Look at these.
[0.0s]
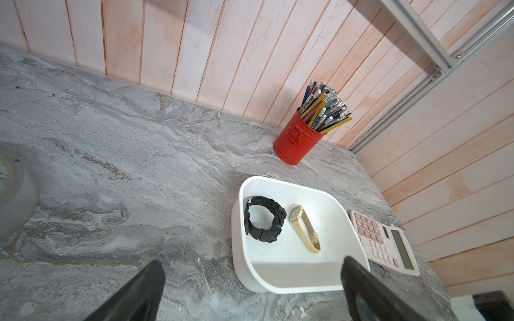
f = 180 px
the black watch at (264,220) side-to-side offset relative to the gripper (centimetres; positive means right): +2.2
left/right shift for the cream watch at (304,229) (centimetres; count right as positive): +10.5
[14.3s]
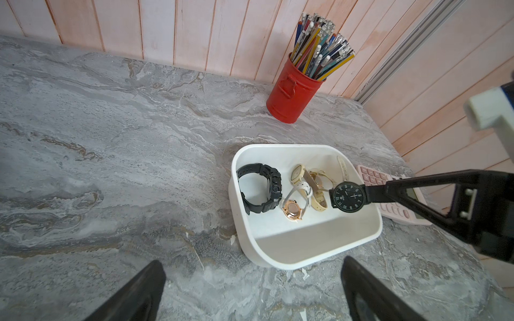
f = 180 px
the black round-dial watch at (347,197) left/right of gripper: right
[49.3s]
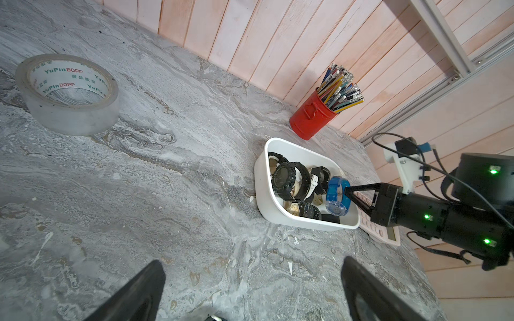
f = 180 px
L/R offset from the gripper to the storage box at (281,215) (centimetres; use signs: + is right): +4.7
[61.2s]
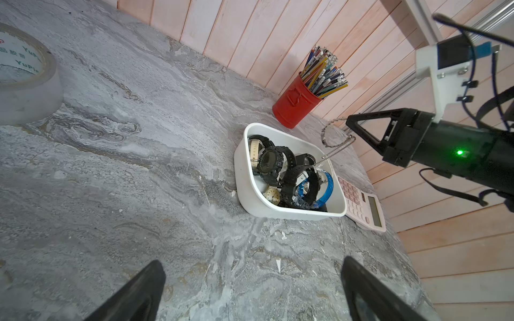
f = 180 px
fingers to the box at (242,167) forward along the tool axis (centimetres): 20.1
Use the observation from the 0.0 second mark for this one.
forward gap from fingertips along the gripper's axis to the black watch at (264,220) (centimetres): 19.4
